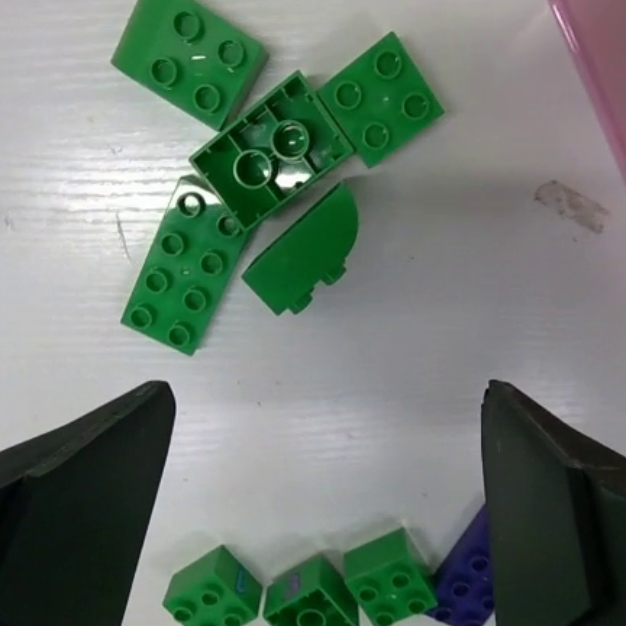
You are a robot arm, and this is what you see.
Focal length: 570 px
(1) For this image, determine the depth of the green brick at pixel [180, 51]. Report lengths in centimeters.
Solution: 18.5 cm
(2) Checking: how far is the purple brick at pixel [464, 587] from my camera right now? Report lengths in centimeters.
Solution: 25.9 cm
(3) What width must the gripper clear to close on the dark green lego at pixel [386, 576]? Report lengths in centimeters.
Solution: 3.3 cm
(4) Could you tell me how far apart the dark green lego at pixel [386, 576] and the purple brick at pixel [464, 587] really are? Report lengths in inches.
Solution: 1.6 in
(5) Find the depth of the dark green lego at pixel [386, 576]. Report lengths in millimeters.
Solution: 247 mm
